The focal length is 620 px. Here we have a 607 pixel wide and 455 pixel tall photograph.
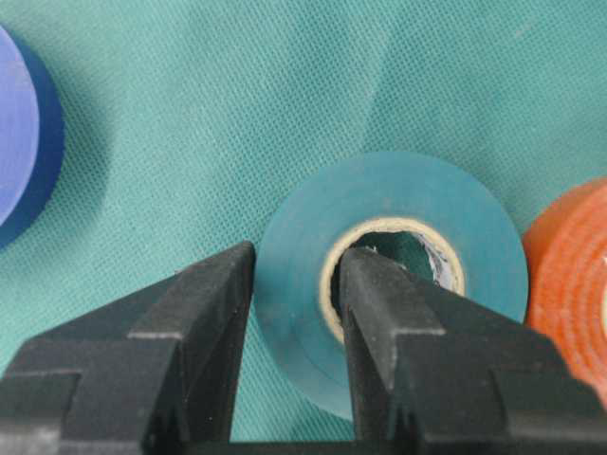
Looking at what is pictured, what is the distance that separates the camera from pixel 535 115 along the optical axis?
16.4 cm

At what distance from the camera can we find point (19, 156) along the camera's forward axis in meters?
0.144

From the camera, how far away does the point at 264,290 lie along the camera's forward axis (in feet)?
0.468

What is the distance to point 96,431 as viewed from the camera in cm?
7.8

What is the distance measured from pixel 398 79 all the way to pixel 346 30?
0.060ft

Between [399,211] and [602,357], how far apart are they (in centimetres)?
6.4

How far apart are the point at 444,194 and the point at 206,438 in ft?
0.248

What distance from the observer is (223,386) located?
0.418ft

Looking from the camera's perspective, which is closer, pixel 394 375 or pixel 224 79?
pixel 394 375

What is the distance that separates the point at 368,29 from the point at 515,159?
0.052m

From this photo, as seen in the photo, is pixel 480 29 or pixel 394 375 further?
pixel 480 29

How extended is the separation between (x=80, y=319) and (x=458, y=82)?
114mm

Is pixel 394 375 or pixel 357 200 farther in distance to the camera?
pixel 357 200

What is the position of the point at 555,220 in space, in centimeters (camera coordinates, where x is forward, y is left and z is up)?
(15.6, -6.5, 0.4)

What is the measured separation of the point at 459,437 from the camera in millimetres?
78

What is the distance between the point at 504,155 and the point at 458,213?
31 millimetres

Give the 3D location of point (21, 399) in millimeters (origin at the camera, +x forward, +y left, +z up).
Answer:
(78, 35, -21)

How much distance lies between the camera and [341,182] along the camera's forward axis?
5.61 inches

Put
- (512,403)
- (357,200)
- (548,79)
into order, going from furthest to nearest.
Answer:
(548,79) → (357,200) → (512,403)

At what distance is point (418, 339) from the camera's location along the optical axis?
8.7 centimetres

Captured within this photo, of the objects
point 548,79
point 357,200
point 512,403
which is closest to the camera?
point 512,403

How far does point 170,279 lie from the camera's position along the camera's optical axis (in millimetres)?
119

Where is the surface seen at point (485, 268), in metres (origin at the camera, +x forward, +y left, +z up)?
(0.146, -0.044, -0.008)
